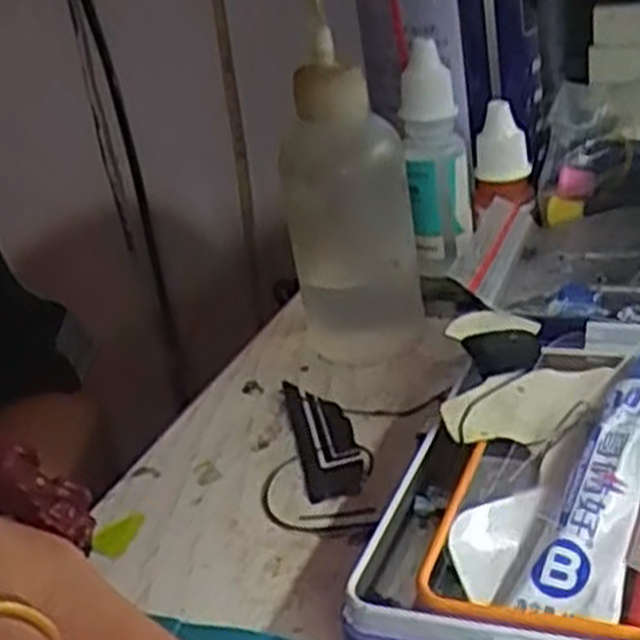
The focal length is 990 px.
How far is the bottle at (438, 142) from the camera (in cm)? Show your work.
Edge pixels: (416, 37), (446, 273)
Real size ≈ 8.0 cm
Apparent size = √((446 - 416)² + (273 - 37)²) = 238 px
Depth = focal length × real size / apparent size = 990 × 8.0 / 238 = 33.3 cm
